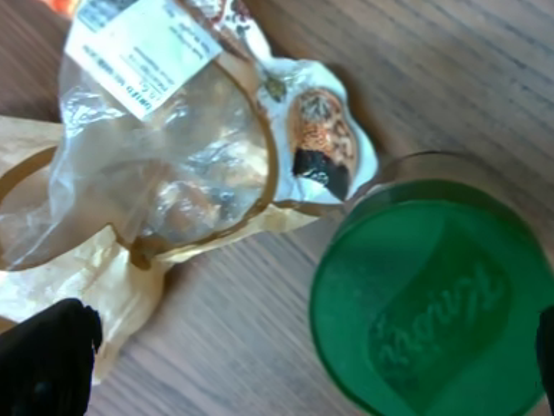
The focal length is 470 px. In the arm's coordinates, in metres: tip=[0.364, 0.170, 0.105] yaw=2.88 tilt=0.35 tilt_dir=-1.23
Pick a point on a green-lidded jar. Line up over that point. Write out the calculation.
Green-lidded jar: at (434, 294)
Going straight down, the gripper lands at: (347, 274)
Gap right in the picture ≈ 0.023 m
Gap up in the picture ≈ -0.003 m
Picture right, in the arm's axes = (cos(yaw), sin(yaw)) = (cos(2.88), sin(2.88)) = (-0.966, 0.259)
Picture up, in the arm's axes = (-sin(yaw), cos(yaw)) = (-0.259, -0.966)
Move = gap right * picture right + gap up * picture up = 0.023 * (-0.966, 0.259) + (-0.003) * (-0.259, -0.966) = (-0.021, 0.009) m
Goal = tip + move = (0.364, 0.170) + (-0.021, 0.009) = (0.343, 0.179) m
Length of the move = sqrt((-0.021)^2 + 0.009^2) = 0.023 m
Lined up already (within 0.02 m)? 0.023 >= 0.02, so no
